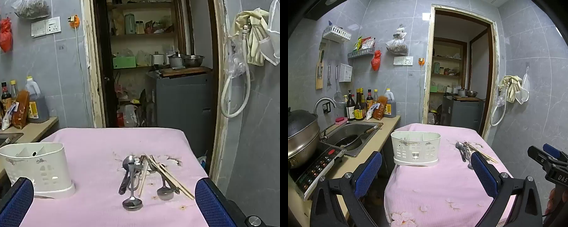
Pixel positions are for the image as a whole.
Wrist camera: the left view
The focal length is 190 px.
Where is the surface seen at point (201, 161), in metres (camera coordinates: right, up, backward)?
(0.464, -0.346, -1.346)

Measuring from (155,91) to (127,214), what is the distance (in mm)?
1074

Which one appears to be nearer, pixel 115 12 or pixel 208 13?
pixel 208 13

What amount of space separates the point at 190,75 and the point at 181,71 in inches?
2.93

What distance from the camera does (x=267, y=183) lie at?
2.336ft

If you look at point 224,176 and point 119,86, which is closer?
point 224,176

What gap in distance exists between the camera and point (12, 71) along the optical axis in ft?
2.926

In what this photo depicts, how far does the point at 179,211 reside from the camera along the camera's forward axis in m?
0.352

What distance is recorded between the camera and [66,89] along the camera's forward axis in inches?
37.36

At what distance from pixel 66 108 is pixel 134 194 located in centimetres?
71.7

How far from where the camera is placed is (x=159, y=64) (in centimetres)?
211.8

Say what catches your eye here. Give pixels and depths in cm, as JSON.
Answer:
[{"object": "open doorway", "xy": [152, 39], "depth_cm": 216.2}]

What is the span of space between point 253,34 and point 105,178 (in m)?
0.825

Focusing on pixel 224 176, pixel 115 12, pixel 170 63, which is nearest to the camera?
pixel 224 176

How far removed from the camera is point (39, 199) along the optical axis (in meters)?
0.386

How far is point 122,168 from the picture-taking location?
20.89 inches

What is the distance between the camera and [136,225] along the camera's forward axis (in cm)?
32.4

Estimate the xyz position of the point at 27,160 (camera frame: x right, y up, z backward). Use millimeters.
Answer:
(-243, -103, -356)
